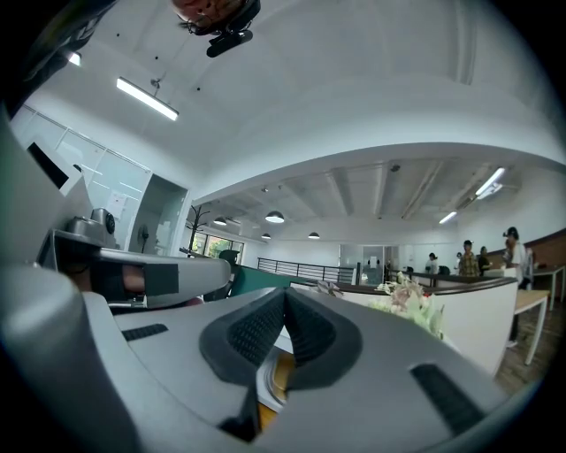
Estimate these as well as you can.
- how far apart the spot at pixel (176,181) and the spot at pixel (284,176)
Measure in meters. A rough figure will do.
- 2.53 meters
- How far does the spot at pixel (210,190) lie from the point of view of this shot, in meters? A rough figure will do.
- 2.33 meters
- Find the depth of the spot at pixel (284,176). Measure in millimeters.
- 1573 millimeters
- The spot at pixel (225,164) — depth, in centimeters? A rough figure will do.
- 239 centimeters
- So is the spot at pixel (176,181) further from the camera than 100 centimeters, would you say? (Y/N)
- Y
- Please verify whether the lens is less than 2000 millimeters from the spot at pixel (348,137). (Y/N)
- Y
